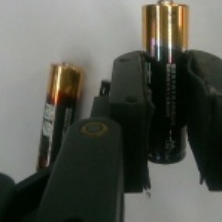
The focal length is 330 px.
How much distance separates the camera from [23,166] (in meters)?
0.160

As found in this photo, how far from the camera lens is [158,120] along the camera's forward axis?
0.097 meters

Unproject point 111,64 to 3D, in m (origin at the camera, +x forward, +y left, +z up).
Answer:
(0.145, 0.000, 0.021)

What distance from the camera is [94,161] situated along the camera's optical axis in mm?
65

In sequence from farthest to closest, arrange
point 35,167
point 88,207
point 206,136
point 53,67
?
1. point 35,167
2. point 53,67
3. point 206,136
4. point 88,207

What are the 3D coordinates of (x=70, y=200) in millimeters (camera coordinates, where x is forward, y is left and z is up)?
(56, 7, -15)

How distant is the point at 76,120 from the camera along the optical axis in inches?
6.00

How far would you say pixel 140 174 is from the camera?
80mm

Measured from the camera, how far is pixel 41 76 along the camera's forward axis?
151mm

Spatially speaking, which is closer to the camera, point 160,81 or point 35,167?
point 160,81

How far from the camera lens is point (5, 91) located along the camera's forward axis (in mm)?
155

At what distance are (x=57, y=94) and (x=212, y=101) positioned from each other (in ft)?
0.258

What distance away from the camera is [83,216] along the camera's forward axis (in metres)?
0.053

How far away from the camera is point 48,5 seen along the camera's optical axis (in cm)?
14.5

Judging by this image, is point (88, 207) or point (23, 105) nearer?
point (88, 207)

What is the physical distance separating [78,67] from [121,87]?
0.059m

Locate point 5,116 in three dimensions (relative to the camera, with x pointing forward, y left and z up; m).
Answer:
(0.157, 0.049, -0.002)

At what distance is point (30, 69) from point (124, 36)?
0.150 feet

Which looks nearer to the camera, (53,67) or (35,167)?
(53,67)

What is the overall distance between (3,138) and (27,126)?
13 mm

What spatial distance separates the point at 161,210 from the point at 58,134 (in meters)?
0.060

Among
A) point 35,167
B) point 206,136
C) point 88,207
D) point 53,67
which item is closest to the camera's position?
point 88,207
